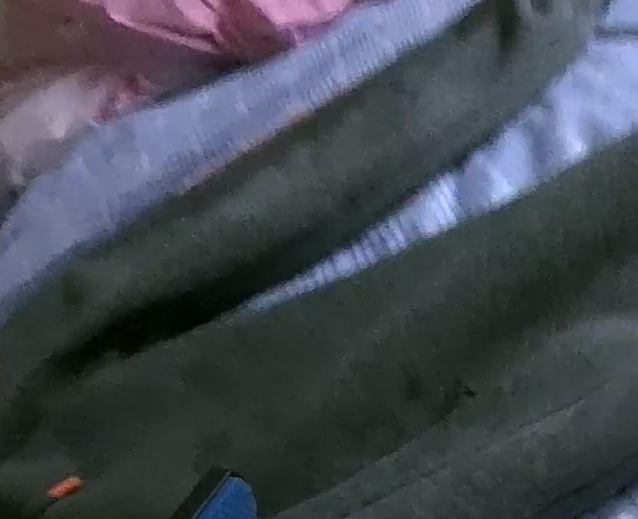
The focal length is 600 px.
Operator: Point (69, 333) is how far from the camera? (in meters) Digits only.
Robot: 0.336
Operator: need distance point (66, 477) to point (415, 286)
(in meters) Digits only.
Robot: 0.208
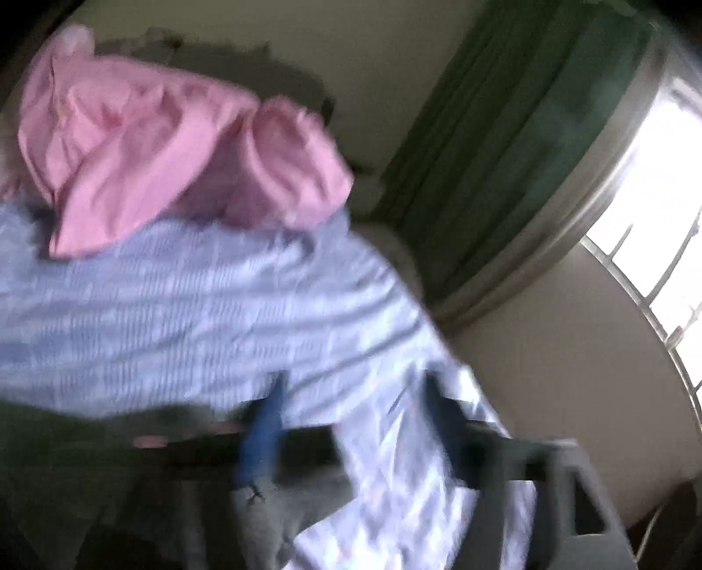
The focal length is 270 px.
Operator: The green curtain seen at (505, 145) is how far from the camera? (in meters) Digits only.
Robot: 1.026
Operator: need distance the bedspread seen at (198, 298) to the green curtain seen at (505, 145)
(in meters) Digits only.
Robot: 1.419
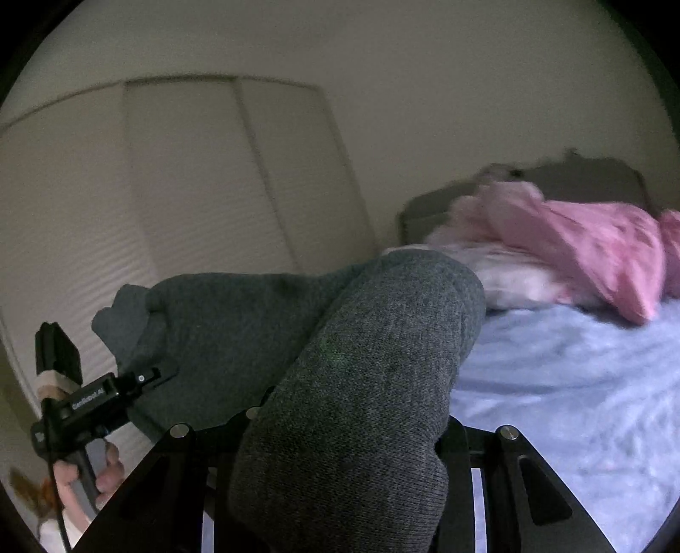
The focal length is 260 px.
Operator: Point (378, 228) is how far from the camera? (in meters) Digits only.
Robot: 2.276
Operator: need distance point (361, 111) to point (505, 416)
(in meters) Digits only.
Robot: 2.356
